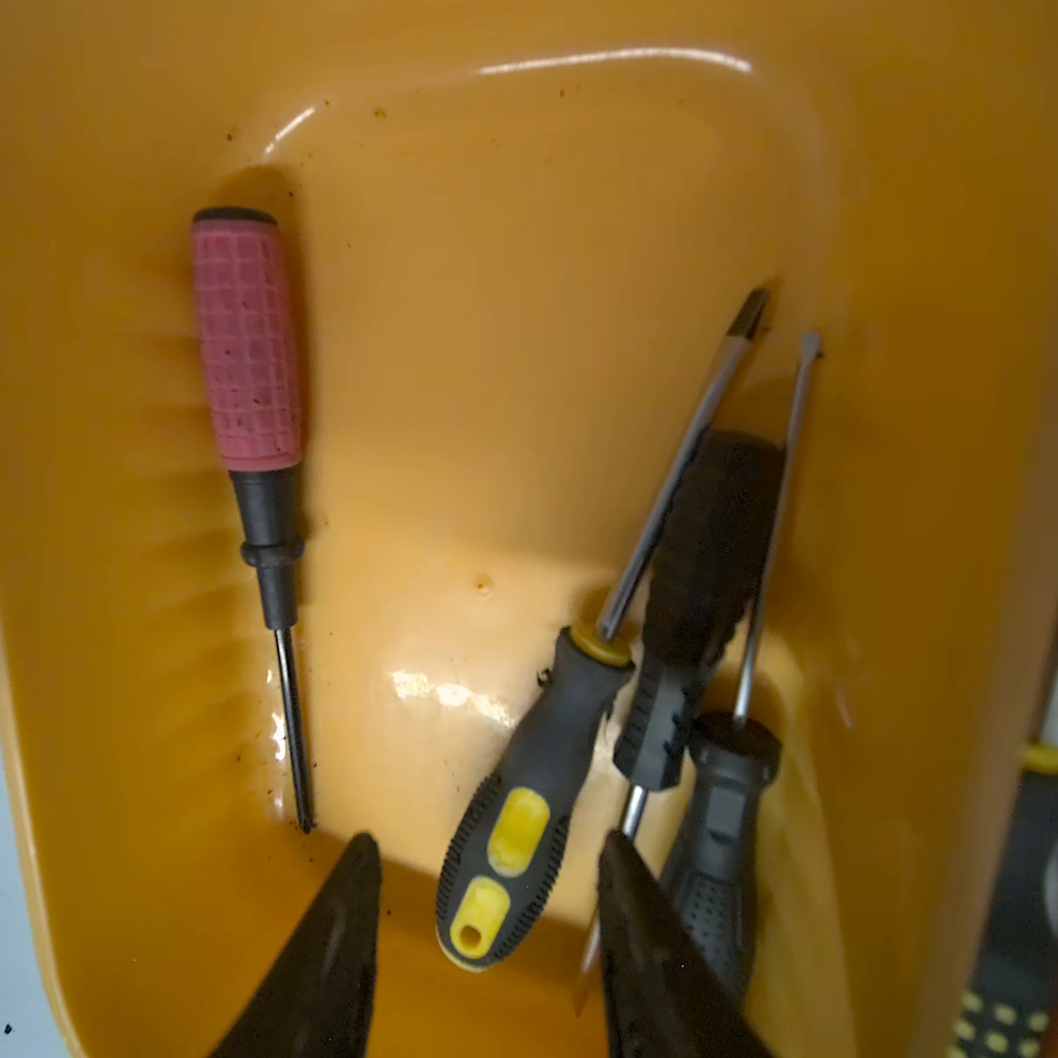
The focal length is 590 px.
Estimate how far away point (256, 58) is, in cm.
12.2
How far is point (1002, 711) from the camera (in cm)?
6.6
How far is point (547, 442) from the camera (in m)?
0.137
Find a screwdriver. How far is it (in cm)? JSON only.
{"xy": [246, 332], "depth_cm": 13.0}
